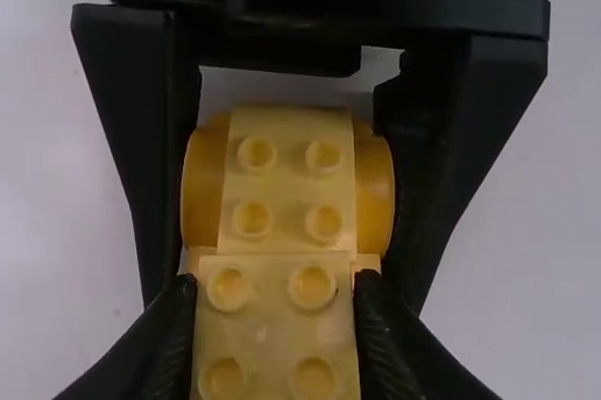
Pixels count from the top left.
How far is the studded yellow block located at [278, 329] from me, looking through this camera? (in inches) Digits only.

3.5

